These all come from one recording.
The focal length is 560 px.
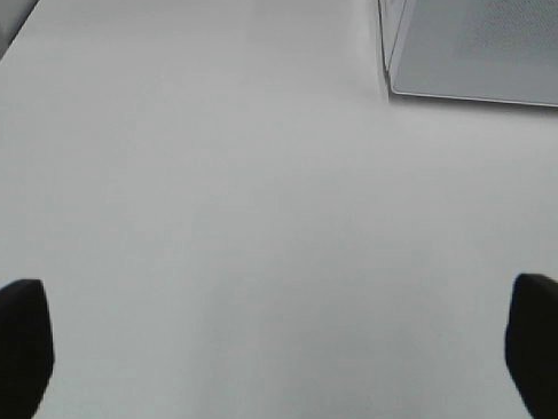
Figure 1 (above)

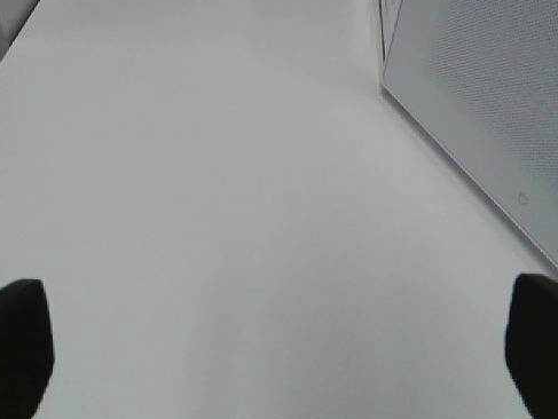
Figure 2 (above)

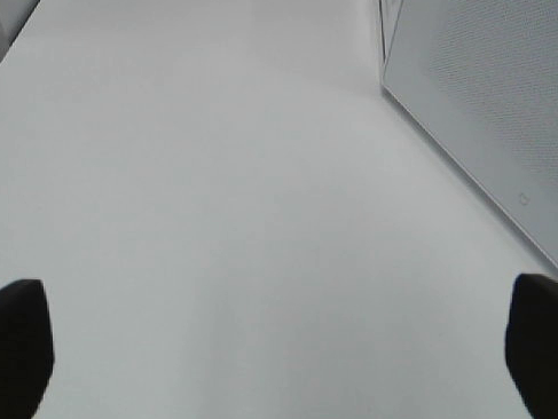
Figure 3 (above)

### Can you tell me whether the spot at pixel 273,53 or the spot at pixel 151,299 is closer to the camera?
The spot at pixel 151,299

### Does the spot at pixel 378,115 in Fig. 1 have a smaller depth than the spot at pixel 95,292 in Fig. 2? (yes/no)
No

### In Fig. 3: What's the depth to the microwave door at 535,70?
Roughly 0.364m

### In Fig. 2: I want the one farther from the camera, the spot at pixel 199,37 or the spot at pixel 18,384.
The spot at pixel 199,37

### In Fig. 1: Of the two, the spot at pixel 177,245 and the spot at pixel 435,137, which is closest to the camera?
The spot at pixel 177,245

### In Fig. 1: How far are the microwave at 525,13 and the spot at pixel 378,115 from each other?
Roughly 0.142m

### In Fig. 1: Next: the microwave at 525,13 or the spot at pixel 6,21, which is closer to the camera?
The microwave at 525,13

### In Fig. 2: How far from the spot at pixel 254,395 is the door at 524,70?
Roughly 0.272m

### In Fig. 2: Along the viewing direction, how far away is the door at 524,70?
Roughly 0.374m

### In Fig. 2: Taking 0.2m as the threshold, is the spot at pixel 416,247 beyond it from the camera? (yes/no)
Yes

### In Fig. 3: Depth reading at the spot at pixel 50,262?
Roughly 0.401m

